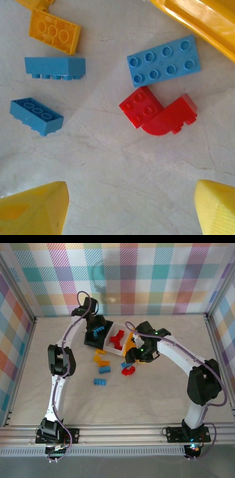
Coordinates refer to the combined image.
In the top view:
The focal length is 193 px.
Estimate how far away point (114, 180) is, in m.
0.25
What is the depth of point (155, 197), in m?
0.23
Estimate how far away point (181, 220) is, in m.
0.23
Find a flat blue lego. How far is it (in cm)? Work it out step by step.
Location: (164, 59)
Endpoints: (130, 70), (197, 53)
Size in the image = √((197 - 130)² + (70 - 53)²) = 69 px
True size ≈ 6.3 cm
Depth = focal length · true size / size in the image = 193 · 6.3 / 69 = 17.6 cm
